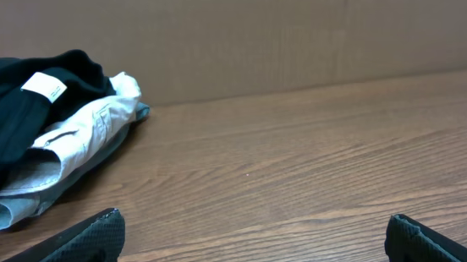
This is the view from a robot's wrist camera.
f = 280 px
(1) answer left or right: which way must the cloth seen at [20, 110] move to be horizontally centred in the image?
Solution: right
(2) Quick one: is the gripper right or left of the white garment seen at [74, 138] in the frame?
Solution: right
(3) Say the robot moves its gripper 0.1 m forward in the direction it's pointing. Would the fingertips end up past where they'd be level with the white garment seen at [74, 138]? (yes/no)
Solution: no
